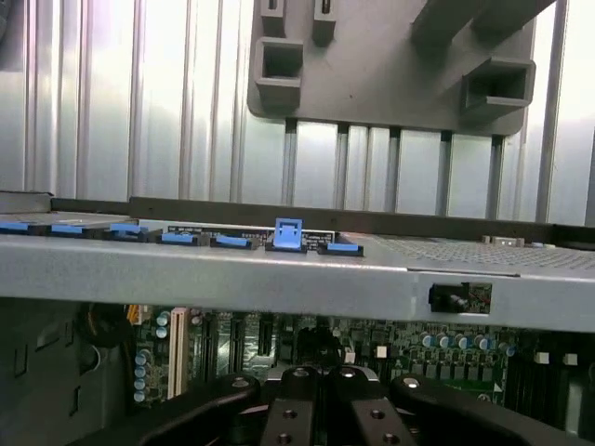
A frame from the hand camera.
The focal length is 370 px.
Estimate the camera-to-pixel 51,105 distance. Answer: 10.6in.
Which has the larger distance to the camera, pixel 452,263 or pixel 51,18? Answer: Pixel 51,18.
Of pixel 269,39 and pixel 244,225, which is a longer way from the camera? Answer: Pixel 244,225.
